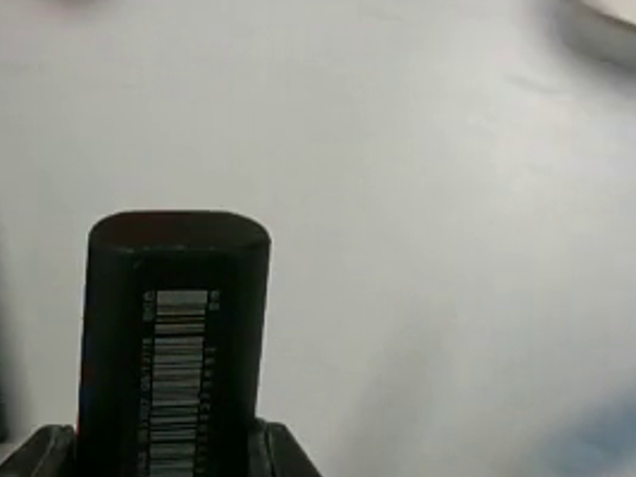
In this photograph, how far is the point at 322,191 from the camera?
405mm

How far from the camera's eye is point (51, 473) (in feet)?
0.364

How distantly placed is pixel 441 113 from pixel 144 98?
0.133 metres

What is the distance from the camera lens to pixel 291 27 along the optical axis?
41.2 centimetres

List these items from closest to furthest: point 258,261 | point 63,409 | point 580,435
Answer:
point 258,261, point 580,435, point 63,409

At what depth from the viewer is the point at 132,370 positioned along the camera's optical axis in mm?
117

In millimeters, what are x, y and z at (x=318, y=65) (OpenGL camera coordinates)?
(-1, 72, -409)

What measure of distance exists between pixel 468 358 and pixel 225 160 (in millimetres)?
135

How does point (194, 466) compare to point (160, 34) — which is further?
point (160, 34)

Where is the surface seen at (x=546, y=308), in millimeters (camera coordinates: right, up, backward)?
(90, -29, -383)

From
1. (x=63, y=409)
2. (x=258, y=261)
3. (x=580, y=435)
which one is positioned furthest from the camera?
(x=63, y=409)

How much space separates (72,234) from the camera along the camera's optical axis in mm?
430

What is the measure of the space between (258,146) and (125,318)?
0.992 ft

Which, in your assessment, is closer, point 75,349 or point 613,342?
point 613,342

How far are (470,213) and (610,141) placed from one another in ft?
0.192

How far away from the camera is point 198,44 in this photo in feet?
1.383

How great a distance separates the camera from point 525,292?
385mm

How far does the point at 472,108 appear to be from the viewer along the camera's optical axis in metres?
0.394

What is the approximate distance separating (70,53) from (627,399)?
0.286 meters

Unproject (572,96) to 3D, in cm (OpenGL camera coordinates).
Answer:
(9.8, 5.4, -38.6)

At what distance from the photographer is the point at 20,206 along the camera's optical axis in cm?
43.7

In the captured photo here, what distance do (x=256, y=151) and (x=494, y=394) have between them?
14.4 centimetres

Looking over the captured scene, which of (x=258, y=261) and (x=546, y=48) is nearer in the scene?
(x=258, y=261)
